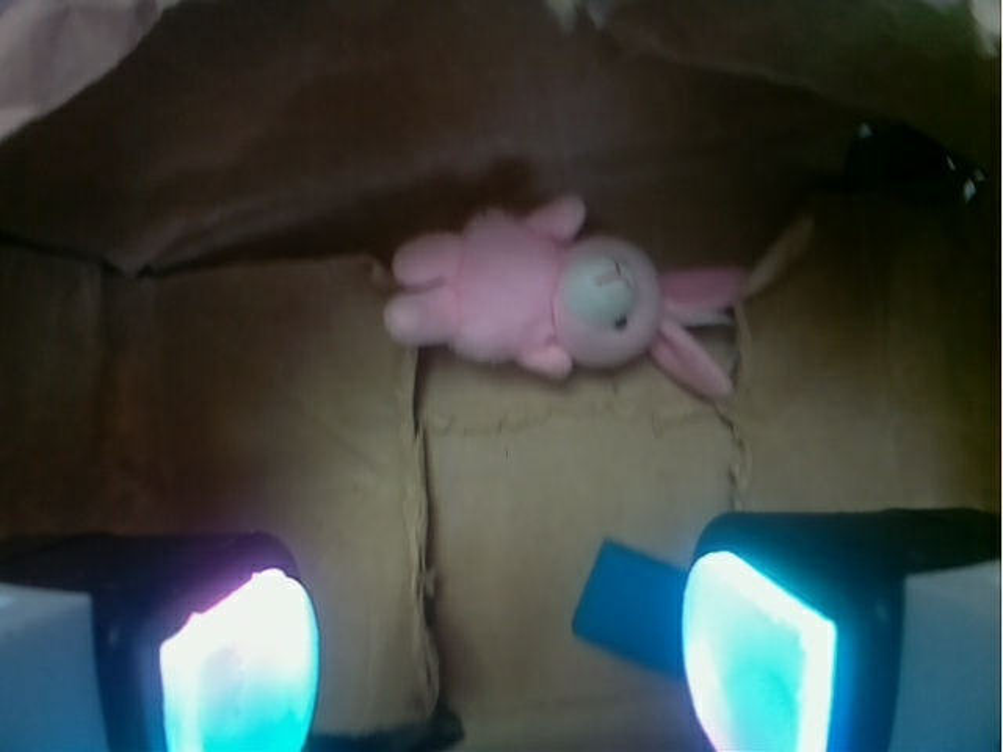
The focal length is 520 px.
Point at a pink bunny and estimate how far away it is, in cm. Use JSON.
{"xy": [499, 290], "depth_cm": 14.3}
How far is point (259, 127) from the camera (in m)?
0.13
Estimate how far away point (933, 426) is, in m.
0.15
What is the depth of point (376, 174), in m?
0.16
